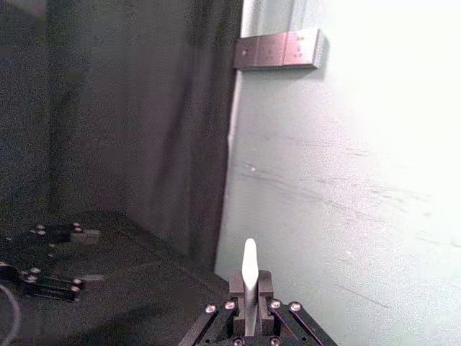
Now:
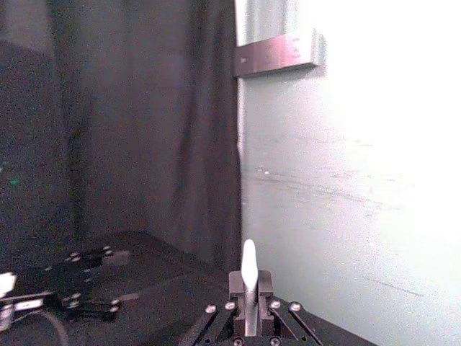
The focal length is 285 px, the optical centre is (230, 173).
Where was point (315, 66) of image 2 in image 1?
[315, 68]
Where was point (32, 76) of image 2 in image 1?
[20, 36]
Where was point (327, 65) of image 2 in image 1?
[327, 69]
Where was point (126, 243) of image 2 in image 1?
[98, 222]
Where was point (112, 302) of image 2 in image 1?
[74, 281]
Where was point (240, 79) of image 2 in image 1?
[239, 72]
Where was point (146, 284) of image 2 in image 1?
[116, 267]
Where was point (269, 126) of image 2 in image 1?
[261, 123]
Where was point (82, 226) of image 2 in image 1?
[57, 201]
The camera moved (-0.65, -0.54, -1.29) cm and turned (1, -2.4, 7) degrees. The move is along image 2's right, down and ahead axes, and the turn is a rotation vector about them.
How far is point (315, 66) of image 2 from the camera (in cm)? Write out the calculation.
Same point in image 1: (315, 68)
Lens distortion: small
Corrected for the turn = (315, 68) rotated by (-1, 2.4, -7) degrees = (314, 62)
Shift in y = 62 - 66 = -4 px, too small to triangulate
Depth ≈ 73.8 cm
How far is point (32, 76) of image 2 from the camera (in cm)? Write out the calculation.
Same point in image 1: (20, 36)
Lens distortion: small
Corrected for the turn = (20, 36) rotated by (-1, 2.4, -7) degrees = (25, 71)
Shift in x = 25 - 32 = -7 px, too small to triangulate
Depth ≈ 64.7 cm
